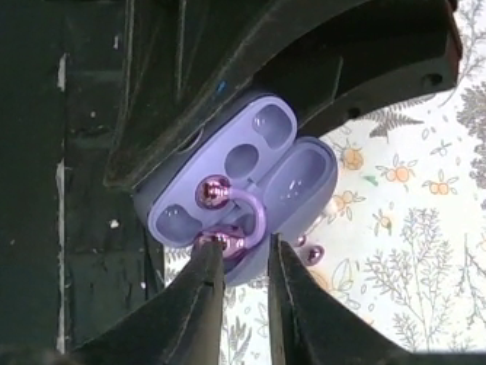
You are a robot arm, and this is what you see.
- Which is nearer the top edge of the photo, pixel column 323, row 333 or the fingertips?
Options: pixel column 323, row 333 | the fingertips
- the fingertips
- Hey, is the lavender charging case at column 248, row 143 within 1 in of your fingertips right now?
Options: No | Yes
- No
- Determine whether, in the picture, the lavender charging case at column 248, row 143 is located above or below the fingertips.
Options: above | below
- above
